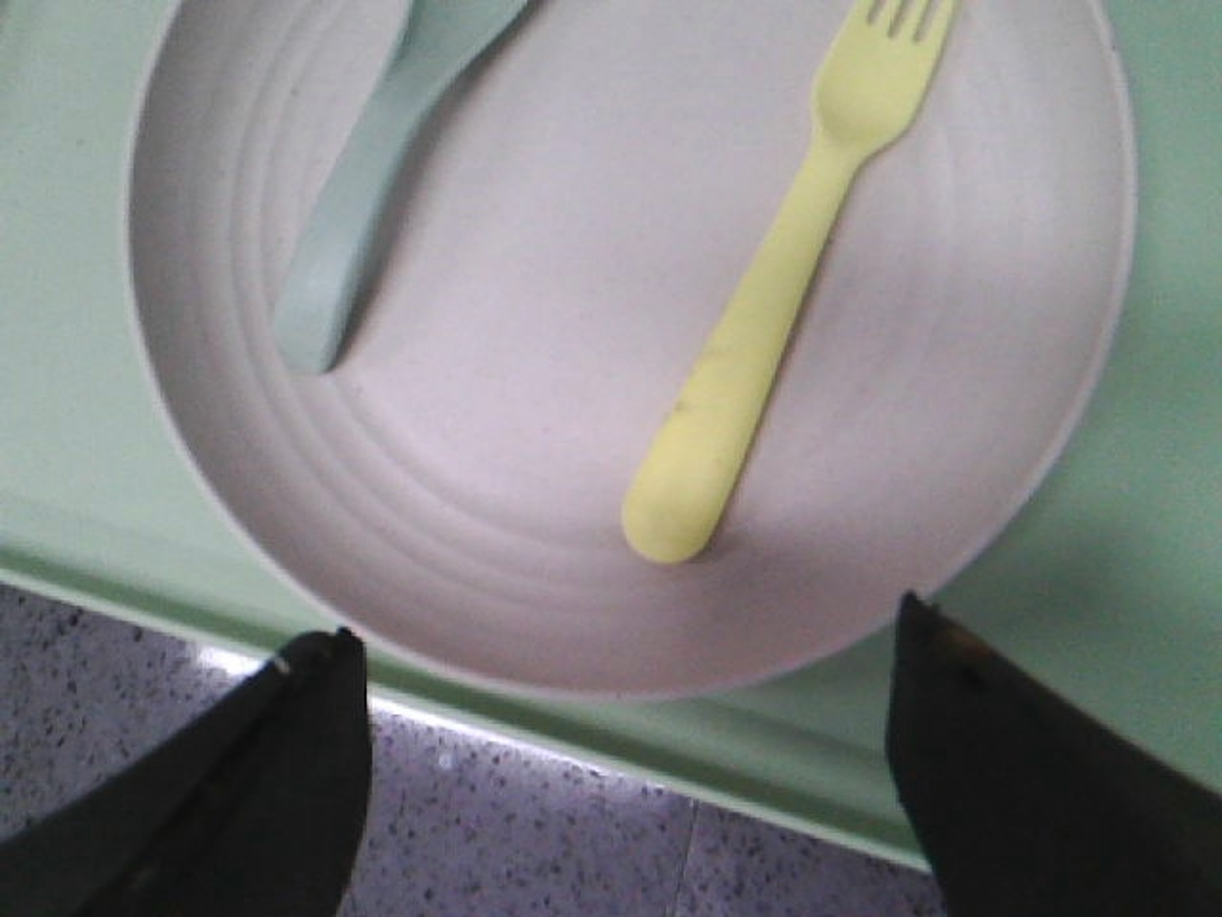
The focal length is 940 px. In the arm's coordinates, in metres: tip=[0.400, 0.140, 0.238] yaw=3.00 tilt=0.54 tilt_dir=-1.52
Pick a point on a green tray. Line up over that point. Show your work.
Green tray: at (1096, 591)
Where the gripper would land: (673, 653)
Error right in the picture ≈ 0.097 m
Error up in the picture ≈ 0.012 m
Picture right, in the arm's axes = (cos(yaw), sin(yaw)) = (cos(3.00), sin(3.00)) = (-0.990, 0.141)
Picture up, in the arm's axes = (-sin(yaw), cos(yaw)) = (-0.141, -0.990)
Move = error right × picture right + error up × picture up = 0.097 × (-0.990, 0.141) + 0.012 × (-0.141, -0.990) = (-0.098, 0.002) m
Target = tip + move = (0.400, 0.140) + (-0.098, 0.002) = (0.302, 0.142) m
Length of the move = √((-0.098)² + 0.002²) = 0.098 m
Lined up to begin with (within 0.02 m)? 0.098 ≥ 0.02, so no
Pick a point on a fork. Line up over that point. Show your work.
Fork: at (871, 81)
Where the gripper would land: (673, 653)
Error right in the picture ≈ 0.053 m
Error up in the picture ≈ 0.138 m
Picture right, in the arm's axes = (cos(yaw), sin(yaw)) = (cos(3.00), sin(3.00)) = (-0.990, 0.141)
Picture up, in the arm's axes = (-sin(yaw), cos(yaw)) = (-0.141, -0.990)
Move = error right × picture right + error up × picture up = 0.053 × (-0.990, 0.141) + 0.138 × (-0.141, -0.990) = (-0.072, -0.129) m
Target = tip + move = (0.400, 0.140) + (-0.072, -0.129) = (0.328, 0.011) m
Length of the move = √((-0.072)² + (-0.129)²) = 0.148 m
Lined up to begin with (within 0.02 m)? 0.148 ≥ 0.02, so no
